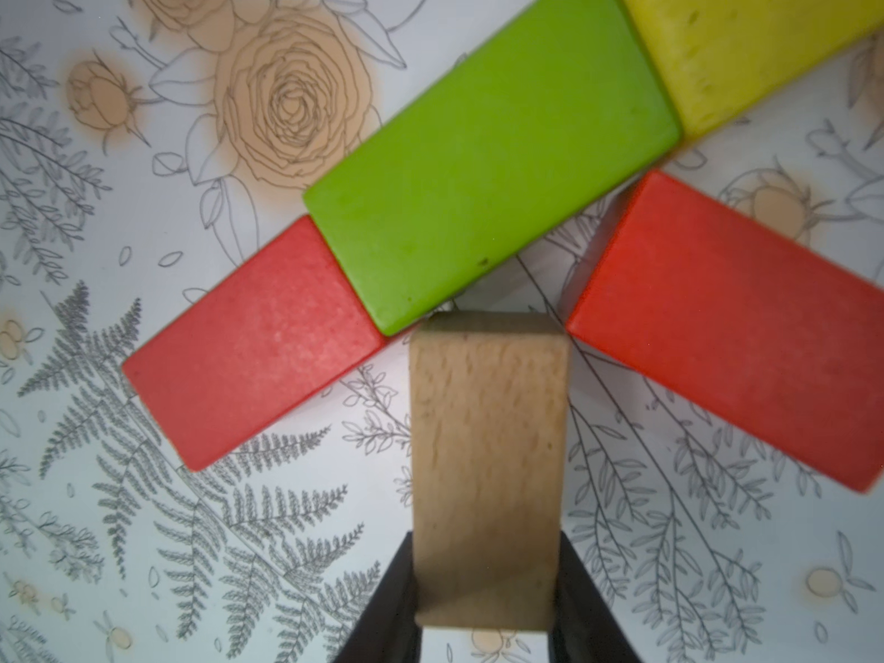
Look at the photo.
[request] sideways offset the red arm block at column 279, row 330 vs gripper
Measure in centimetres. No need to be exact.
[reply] Left 4 cm.
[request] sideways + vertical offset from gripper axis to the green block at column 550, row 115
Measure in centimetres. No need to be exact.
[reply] Right 1 cm / up 9 cm.
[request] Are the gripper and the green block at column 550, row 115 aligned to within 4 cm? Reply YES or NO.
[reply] NO.
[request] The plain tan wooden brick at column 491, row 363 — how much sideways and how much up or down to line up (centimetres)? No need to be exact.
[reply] Right 0 cm / up 5 cm.
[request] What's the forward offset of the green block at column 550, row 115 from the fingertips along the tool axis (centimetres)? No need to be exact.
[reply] 1 cm.
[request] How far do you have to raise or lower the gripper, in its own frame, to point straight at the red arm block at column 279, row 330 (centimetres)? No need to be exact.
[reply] Up 5 cm.
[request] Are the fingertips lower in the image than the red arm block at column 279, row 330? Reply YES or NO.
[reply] YES.
